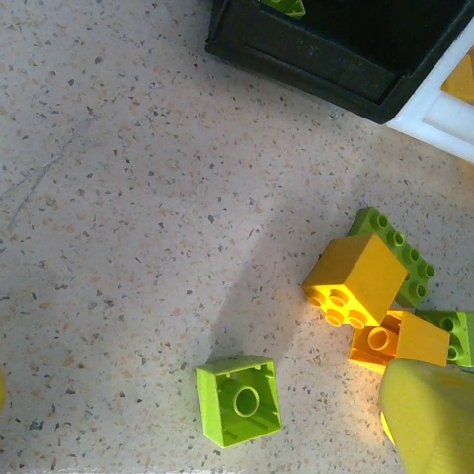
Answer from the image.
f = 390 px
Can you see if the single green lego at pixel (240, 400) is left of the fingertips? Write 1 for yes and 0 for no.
0
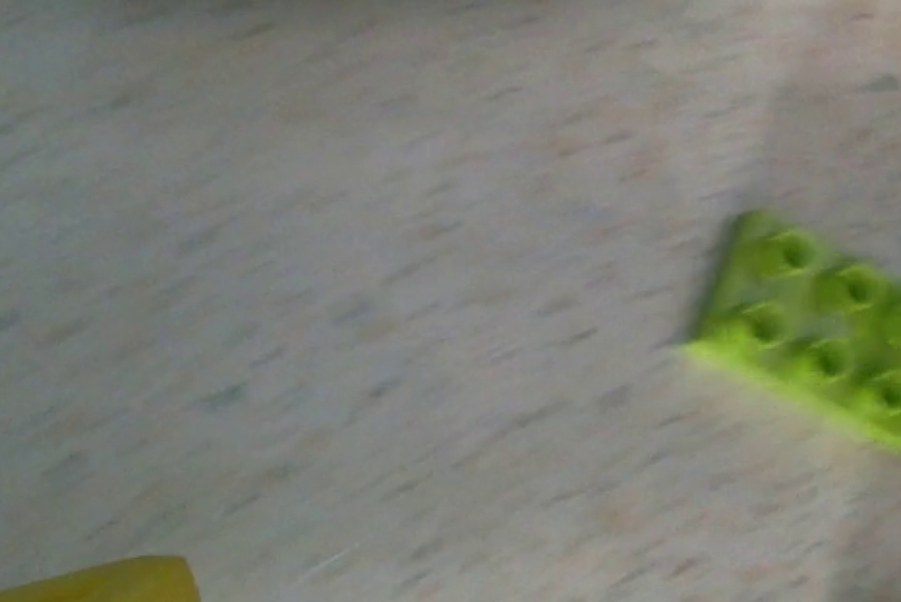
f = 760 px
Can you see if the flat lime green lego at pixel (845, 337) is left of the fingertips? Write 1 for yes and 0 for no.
0
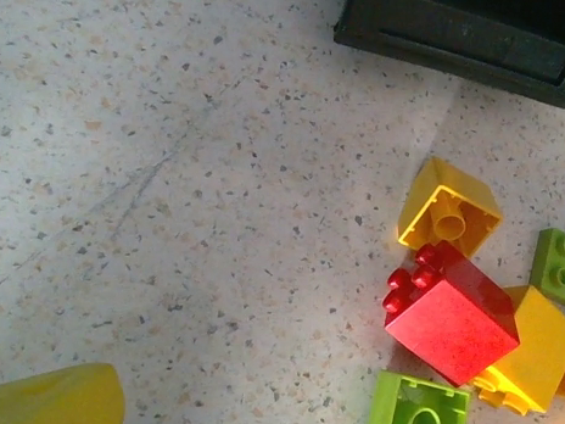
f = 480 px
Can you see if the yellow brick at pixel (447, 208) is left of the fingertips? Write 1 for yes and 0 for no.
0
